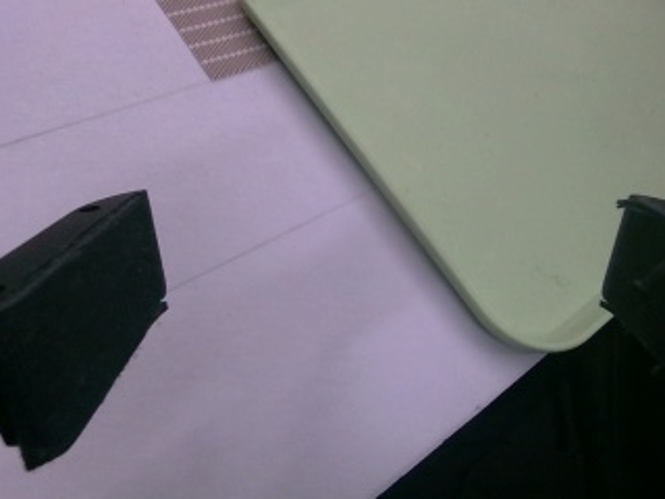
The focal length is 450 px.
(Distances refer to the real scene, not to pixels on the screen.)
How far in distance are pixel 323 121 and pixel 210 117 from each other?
0.055m

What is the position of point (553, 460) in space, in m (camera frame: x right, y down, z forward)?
(0.090, 0.085, 0.177)

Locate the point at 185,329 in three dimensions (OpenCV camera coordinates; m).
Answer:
(-0.056, 0.031, 0.175)

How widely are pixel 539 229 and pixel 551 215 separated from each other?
0.53 inches

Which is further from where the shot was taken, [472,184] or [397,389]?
[472,184]

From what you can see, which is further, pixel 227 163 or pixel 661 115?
pixel 661 115

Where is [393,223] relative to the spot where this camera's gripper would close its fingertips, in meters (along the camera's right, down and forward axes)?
(0.019, -0.008, 0.106)

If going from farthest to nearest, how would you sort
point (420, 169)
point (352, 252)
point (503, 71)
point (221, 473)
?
point (503, 71), point (420, 169), point (352, 252), point (221, 473)

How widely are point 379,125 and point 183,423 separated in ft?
0.536

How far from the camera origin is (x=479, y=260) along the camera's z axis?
208mm

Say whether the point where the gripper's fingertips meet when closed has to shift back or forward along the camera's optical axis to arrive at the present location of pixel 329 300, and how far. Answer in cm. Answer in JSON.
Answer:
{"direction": "forward", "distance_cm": 8.3}

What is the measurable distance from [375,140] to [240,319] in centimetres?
11.2

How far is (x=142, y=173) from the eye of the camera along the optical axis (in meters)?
0.201

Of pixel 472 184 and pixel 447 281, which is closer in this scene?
pixel 447 281

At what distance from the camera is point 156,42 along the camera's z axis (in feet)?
0.771

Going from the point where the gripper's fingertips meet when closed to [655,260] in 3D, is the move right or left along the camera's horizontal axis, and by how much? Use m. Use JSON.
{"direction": "right", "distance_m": 0.045}

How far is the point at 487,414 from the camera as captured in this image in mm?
180

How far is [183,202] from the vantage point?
0.651 feet

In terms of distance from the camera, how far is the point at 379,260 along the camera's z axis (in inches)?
8.00

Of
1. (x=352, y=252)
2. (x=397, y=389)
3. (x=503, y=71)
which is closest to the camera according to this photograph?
(x=397, y=389)

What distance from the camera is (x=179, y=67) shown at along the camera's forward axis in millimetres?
230

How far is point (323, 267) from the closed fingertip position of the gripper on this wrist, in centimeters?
9.1

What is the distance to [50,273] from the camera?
0.063 metres

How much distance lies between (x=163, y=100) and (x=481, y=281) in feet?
0.567

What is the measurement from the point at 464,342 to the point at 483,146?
109 millimetres

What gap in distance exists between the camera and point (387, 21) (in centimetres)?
26.9

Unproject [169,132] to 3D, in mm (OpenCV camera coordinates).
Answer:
(-76, -55, 213)
